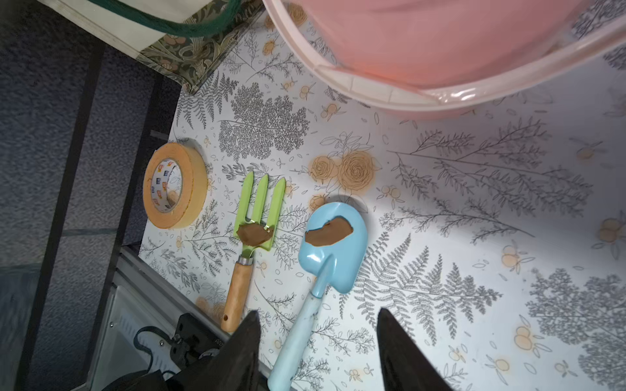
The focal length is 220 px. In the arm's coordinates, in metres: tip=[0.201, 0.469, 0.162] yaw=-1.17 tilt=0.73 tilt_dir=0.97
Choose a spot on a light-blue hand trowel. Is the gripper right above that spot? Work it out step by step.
Light-blue hand trowel: at (333, 252)
Where the gripper would land: (378, 268)
Offset right in the image ≈ -0.045 m
Offset up in the image ≈ 0.015 m
Image right, in the arm's axes = (cos(yaw), sin(yaw)) = (cos(-1.17), sin(-1.17)) = (0.390, -0.921)
Image up, in the arm's axes = (-sin(yaw), cos(yaw)) = (0.921, 0.390)
Move = offset right × image right + offset up × image up = -0.045 × (0.390, -0.921) + 0.015 × (0.921, 0.390) = (-0.004, 0.047) m
Target = tip + move = (0.201, 0.469) + (-0.004, 0.047) = (0.197, 0.516) m
Distance to move = √((-0.004)² + 0.047²) = 0.047 m
Lined up (within 0.02 m)? 0.047 ≥ 0.02, so no
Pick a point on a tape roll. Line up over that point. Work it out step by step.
Tape roll: at (174, 186)
Where the gripper would land: (378, 268)
Offset right in the image ≈ -0.324 m
Offset up in the image ≈ 0.100 m
Image right, in the arm's axes = (cos(yaw), sin(yaw)) = (cos(-1.17), sin(-1.17)) = (0.390, -0.921)
Image up, in the arm's axes = (-sin(yaw), cos(yaw)) = (0.921, 0.390)
Move = offset right × image right + offset up × image up = -0.324 × (0.390, -0.921) + 0.100 × (0.921, 0.390) = (-0.034, 0.337) m
Target = tip + move = (0.201, 0.469) + (-0.034, 0.337) = (0.167, 0.806) m
Distance to move = √((-0.034)² + 0.337²) = 0.339 m
Lined up before the move (within 0.02 m)? 0.339 ≥ 0.02, so no
